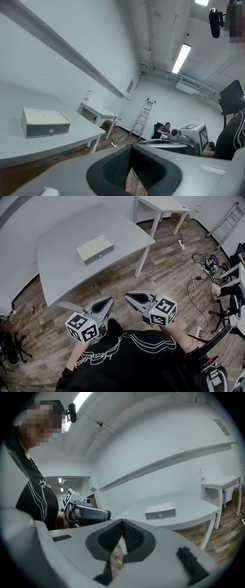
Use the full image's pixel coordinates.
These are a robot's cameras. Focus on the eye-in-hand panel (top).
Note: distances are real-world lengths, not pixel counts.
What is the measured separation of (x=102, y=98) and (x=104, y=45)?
1.331 meters

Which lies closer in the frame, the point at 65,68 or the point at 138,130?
the point at 65,68

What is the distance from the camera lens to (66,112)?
704 millimetres

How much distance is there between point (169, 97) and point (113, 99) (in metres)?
2.562

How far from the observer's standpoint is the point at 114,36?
4.933 feet

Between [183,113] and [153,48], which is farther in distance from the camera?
[183,113]

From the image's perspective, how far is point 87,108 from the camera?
151.9 cm

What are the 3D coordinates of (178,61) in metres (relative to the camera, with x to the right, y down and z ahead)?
(1.531, -1.082, 1.784)

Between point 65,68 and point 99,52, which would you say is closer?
point 65,68

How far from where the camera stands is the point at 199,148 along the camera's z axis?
0.105 m

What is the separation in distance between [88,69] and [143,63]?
2348 mm

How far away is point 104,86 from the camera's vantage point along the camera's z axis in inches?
84.19

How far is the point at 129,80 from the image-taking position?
116.57 inches

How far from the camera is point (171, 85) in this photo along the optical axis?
3.382m

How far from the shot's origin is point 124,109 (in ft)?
11.854

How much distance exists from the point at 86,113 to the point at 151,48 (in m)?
2.887

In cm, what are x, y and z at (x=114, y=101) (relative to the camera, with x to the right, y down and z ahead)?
(-28.7, 14.0, 288.5)
